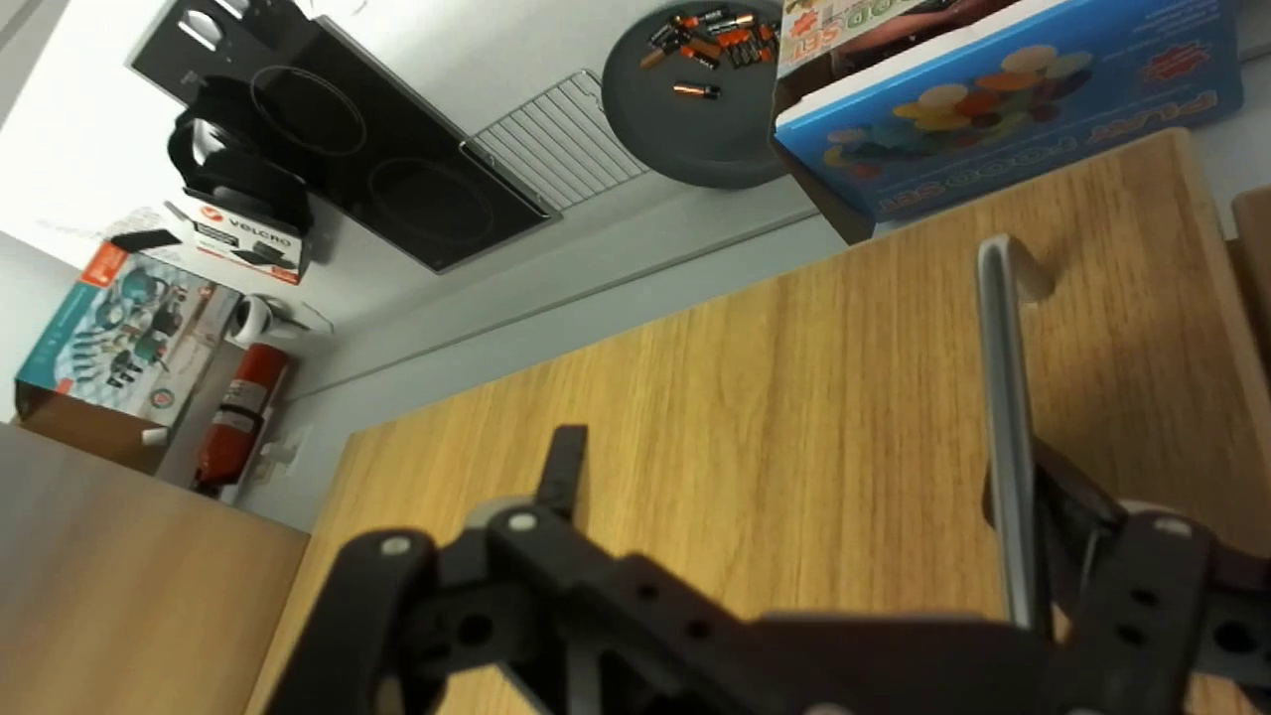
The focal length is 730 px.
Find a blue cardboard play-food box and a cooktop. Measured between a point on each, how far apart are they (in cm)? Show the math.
Blue cardboard play-food box: pixel (1069, 75), depth ≈ 51.6 cm
Cooktop: pixel (351, 130), depth ≈ 95.2 cm
Gap in the image plane ≈ 68.7 cm
Depth gap = 95.2 - 51.6 = 43.6 cm
Distance = sqrt(gap in the image plane^2 + depth gap^2) = sqrt(68.7^2 + 43.6^2) = 81.4 cm
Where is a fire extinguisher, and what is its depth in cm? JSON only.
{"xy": [240, 413], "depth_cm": 154.9}
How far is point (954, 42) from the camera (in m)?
0.49
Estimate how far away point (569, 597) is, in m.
0.09
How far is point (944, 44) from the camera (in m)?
0.50
